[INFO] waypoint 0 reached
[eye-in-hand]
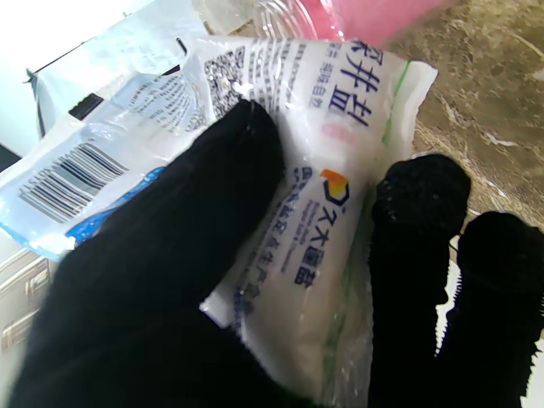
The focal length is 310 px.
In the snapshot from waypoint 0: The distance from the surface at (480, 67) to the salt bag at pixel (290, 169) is 9 inches.
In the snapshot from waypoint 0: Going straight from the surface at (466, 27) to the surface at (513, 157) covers 4 inches.
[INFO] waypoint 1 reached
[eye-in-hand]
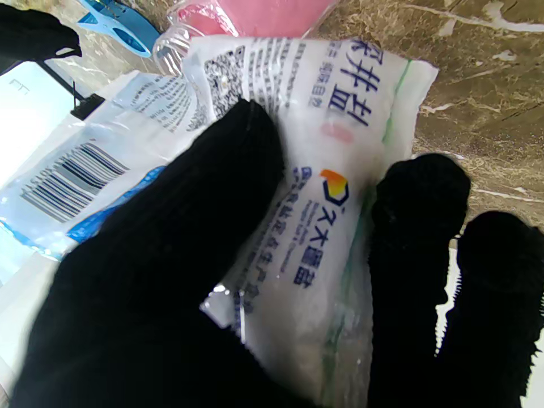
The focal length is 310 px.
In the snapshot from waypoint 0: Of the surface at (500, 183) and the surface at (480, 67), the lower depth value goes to the surface at (480, 67).
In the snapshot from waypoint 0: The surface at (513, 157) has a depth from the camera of 10 inches.
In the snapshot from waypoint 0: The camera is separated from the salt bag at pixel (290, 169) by 3 inches.
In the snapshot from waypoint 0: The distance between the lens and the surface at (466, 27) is 8 inches.
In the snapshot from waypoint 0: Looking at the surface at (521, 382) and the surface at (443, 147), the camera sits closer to the surface at (521, 382).
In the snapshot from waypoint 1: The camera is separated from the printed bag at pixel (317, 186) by 3 inches.
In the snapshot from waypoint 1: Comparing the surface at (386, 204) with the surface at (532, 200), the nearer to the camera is the surface at (386, 204).
